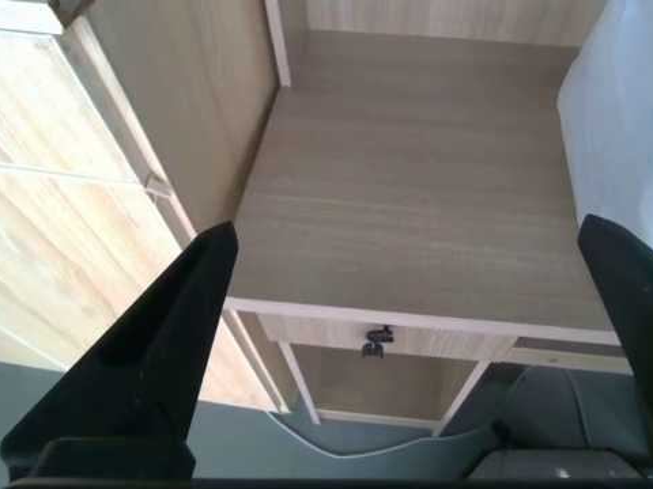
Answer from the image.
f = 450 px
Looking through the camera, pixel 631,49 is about 0.34 metres away.
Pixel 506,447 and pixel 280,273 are 0.79 metres apart.
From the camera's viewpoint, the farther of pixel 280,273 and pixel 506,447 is pixel 506,447.
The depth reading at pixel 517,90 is 0.59 metres.
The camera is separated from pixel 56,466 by 0.07 metres.
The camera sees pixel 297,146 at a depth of 0.54 metres.
